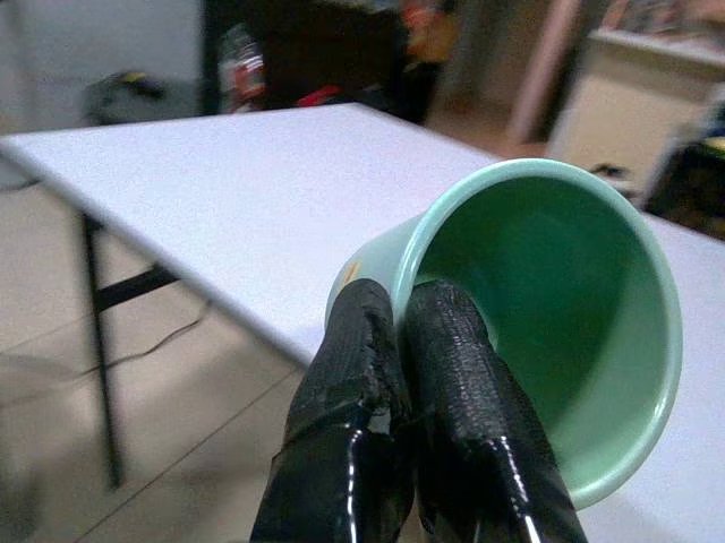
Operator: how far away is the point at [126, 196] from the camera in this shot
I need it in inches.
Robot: Close to 17.4 inches.
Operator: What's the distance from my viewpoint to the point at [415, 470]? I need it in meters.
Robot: The point at [415, 470] sits about 0.065 meters away.
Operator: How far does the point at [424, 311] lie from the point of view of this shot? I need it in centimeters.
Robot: Its depth is about 7.8 centimeters.
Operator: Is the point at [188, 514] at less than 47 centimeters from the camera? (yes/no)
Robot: no
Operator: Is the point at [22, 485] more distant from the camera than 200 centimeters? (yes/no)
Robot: no
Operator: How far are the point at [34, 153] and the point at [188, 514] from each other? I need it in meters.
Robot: It's about 0.631 meters.
